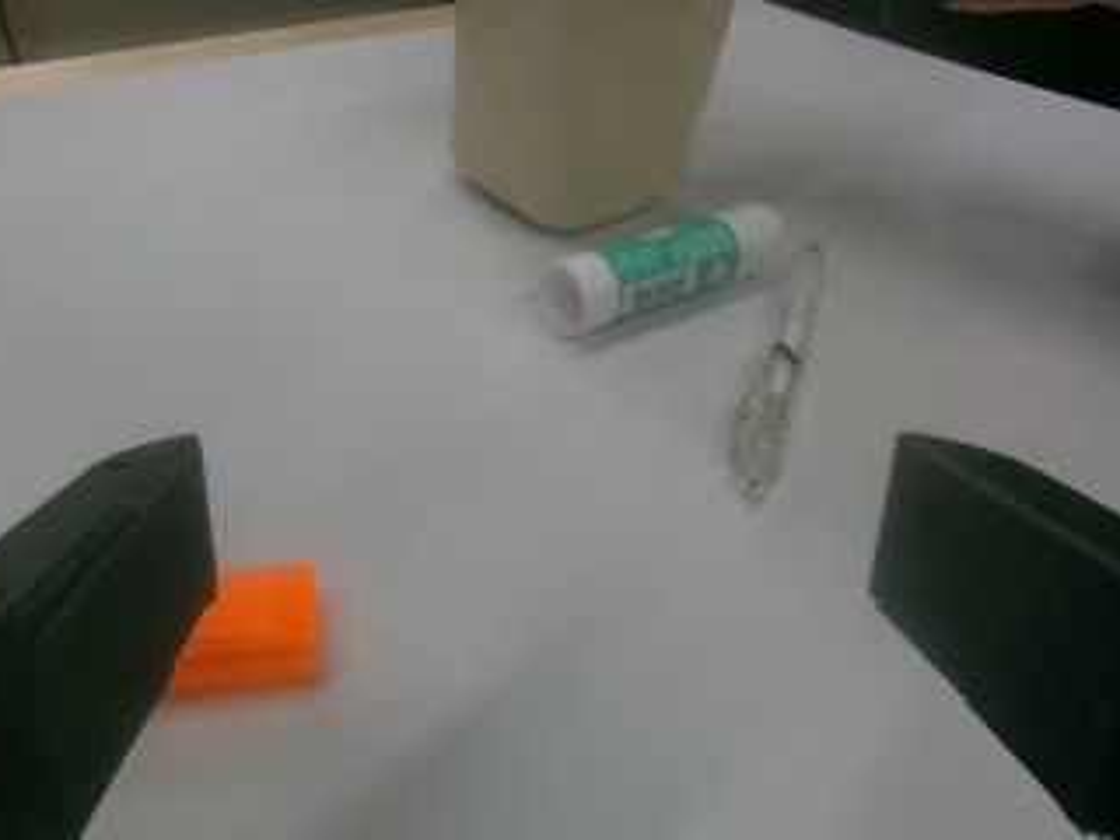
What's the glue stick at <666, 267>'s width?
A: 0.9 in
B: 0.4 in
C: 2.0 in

A

